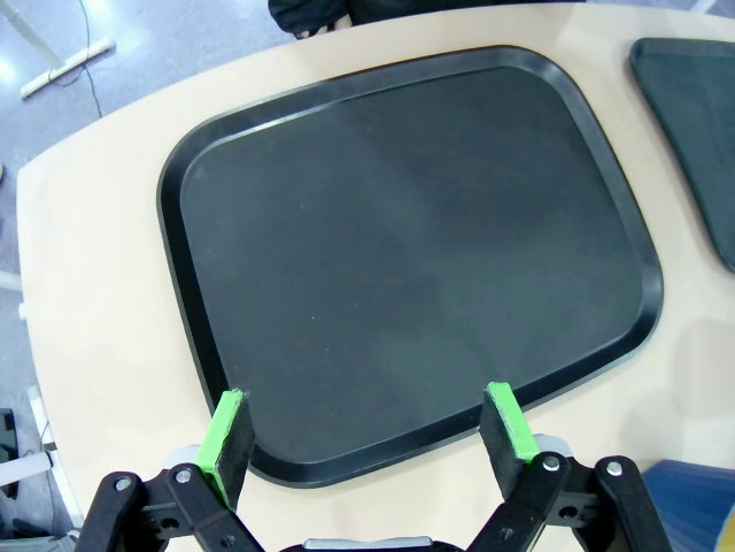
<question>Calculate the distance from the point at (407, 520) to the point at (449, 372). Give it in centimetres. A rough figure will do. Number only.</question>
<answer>11</answer>
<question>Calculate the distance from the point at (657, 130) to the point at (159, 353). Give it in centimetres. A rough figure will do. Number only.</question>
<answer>47</answer>
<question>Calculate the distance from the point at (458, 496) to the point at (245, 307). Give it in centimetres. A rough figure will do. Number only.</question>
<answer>19</answer>
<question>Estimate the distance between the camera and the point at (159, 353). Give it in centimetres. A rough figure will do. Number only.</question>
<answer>26</answer>
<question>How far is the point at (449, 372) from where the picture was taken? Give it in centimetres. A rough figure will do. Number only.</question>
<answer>26</answer>
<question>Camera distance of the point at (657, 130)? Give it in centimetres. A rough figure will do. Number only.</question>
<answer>31</answer>
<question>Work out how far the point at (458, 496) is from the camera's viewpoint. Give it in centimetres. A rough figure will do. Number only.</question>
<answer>26</answer>
